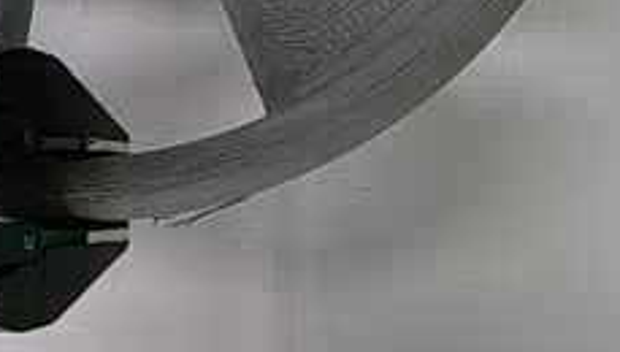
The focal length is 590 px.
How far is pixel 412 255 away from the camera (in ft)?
1.047

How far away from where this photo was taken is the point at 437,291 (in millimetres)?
319

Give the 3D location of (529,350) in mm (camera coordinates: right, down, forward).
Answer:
(126, 100, 323)

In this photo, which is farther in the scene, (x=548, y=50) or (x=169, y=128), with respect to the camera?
(x=548, y=50)

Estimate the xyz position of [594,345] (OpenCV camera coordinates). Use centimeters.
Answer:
(16.8, 10.0, 32.9)

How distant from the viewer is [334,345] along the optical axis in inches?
12.12

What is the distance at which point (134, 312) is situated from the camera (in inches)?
11.70

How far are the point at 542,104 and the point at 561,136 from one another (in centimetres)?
2.3

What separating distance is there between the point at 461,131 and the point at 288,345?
0.153 meters

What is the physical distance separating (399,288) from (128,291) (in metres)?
0.140

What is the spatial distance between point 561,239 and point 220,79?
21.5 cm

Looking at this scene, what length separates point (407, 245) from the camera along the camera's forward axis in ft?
1.048

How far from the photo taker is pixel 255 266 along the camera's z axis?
30.7 cm

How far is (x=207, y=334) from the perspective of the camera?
300 mm

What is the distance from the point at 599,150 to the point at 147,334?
0.279 m

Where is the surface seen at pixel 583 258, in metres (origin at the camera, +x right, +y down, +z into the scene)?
(0.163, 0.049, 0.334)

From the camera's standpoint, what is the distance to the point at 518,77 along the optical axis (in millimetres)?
341

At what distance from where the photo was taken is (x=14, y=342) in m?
0.289

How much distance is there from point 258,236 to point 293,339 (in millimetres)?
57
